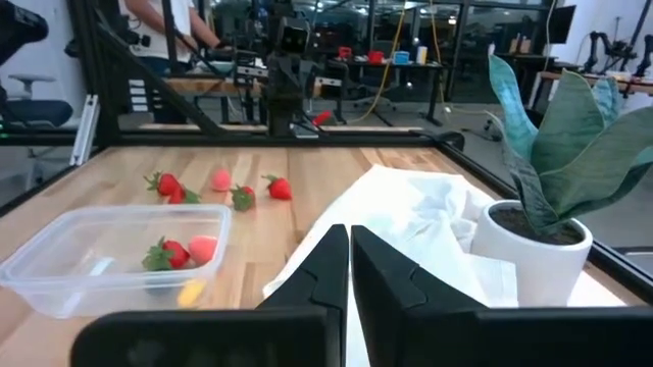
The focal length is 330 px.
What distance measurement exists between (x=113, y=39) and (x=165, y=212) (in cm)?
49.0

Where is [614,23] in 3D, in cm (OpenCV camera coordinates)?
(287.7, -157.4, 327.2)

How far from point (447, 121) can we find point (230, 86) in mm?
3499

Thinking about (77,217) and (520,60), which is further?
(520,60)

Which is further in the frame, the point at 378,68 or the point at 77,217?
the point at 378,68

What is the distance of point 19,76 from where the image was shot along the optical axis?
97.81 inches

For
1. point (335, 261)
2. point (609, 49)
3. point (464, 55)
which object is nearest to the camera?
point (335, 261)

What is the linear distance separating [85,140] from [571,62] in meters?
4.409

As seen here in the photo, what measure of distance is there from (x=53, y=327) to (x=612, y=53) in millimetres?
4526

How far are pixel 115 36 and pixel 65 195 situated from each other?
34.9 cm

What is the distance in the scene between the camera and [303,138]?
75.5 centimetres

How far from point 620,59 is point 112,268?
175.45 inches

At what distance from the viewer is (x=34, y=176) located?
2303mm

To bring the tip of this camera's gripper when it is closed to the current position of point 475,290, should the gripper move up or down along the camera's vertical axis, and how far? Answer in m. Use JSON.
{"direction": "down", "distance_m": 0.071}

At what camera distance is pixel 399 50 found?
379.2 centimetres

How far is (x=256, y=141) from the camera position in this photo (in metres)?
0.747

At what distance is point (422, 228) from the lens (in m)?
0.368

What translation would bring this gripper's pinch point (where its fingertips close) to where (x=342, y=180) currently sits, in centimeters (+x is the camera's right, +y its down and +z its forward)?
(2.0, -2.1, 48.4)

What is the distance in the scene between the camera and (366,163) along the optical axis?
0.672m

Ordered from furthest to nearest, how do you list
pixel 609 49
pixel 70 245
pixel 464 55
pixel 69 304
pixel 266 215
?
1. pixel 464 55
2. pixel 609 49
3. pixel 266 215
4. pixel 70 245
5. pixel 69 304

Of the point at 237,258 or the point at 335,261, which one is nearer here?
the point at 335,261

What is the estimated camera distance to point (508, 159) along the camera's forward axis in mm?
307

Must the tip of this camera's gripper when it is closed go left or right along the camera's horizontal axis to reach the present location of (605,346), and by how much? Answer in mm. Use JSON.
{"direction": "right", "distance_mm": 21}

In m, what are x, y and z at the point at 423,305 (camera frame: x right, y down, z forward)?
(0.018, 0.022, 0.060)

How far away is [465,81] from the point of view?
14.972 ft

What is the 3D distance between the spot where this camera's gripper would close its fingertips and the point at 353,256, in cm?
1.6

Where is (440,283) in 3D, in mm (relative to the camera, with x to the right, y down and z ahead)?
(24, 21, 69)
